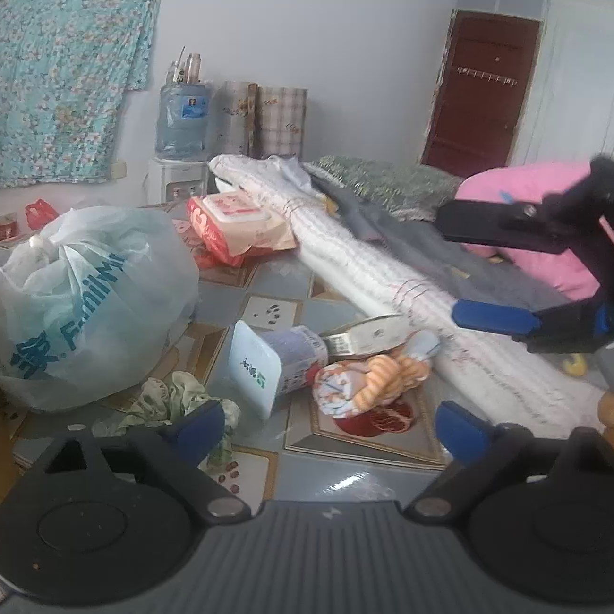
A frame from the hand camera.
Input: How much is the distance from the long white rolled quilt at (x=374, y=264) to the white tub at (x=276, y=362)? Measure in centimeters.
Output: My estimate is 21.4 centimeters.
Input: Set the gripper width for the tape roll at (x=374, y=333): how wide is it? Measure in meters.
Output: Just about 0.028 meters.
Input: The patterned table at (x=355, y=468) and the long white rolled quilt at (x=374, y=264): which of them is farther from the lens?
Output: Probably the long white rolled quilt.
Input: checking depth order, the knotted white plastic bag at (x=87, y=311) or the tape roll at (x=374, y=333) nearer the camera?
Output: The knotted white plastic bag is in front.
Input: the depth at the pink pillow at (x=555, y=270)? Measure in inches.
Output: Around 21.9 inches.
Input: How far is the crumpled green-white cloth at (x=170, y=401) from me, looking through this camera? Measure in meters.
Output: Maybe 0.222 meters.
